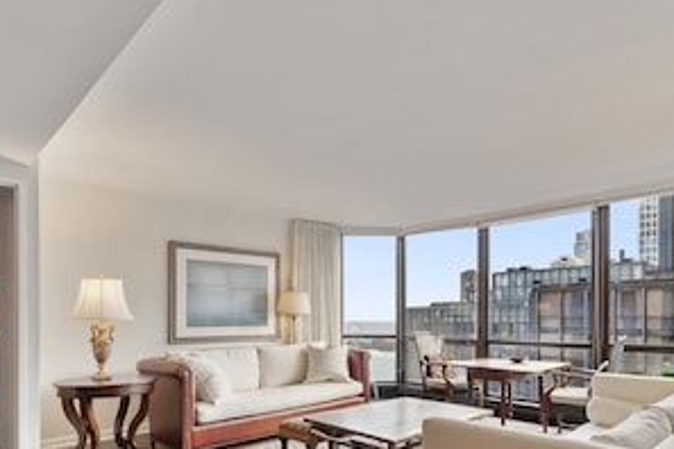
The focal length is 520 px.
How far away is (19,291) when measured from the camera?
345 cm

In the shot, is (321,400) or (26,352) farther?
(321,400)

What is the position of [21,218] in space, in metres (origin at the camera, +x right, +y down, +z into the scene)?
(-1.96, 0.02, 3.48)

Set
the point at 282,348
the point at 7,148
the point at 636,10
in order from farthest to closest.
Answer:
the point at 282,348, the point at 7,148, the point at 636,10

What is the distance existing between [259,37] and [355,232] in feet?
15.2

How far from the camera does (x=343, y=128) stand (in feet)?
11.4

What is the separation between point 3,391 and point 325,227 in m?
3.80

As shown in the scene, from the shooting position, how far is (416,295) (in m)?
6.71

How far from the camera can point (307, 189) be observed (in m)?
4.98

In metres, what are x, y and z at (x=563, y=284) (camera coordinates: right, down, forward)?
(2.50, 0.70, 5.46)

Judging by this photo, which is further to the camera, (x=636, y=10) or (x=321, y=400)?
(x=321, y=400)

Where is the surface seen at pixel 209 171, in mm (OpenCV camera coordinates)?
(-990, -357, 4407)

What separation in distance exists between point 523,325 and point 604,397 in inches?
102

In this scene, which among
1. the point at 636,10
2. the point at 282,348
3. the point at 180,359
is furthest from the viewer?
the point at 282,348

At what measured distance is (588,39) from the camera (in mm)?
2360

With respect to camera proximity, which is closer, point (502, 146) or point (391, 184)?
point (502, 146)

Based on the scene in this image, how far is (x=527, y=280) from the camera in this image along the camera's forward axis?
229 inches

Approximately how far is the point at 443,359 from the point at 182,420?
11.0 ft

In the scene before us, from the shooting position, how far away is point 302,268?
247 inches

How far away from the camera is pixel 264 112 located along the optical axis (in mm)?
3214

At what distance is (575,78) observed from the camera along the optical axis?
2.71 meters

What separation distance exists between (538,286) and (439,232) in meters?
1.49

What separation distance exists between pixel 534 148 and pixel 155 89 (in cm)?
250
